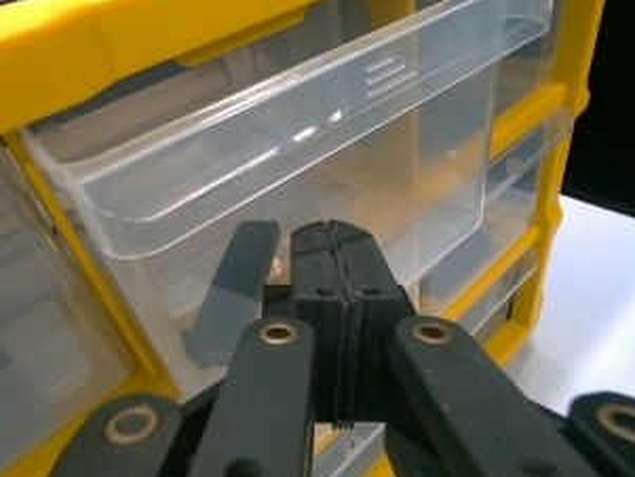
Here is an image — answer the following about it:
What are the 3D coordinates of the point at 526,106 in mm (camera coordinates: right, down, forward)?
(102, -65, 233)

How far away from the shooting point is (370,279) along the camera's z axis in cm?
8.9

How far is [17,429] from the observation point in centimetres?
11.2

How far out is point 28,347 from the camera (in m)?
0.106

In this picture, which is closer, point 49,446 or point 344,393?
point 344,393

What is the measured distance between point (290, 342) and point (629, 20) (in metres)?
1.257

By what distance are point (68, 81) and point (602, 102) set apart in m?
1.330

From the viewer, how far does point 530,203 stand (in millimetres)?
286

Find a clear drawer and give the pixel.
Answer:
[285,140]

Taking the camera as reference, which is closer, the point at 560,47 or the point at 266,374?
the point at 266,374

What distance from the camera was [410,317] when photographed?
0.263 ft

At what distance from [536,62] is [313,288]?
0.207 meters

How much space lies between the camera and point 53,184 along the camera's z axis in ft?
0.270

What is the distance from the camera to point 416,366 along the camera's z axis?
6.8 centimetres

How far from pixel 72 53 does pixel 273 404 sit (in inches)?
2.72

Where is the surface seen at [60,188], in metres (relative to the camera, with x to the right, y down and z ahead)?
(-0.045, -0.009, 0.075)

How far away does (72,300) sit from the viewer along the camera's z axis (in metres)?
0.109
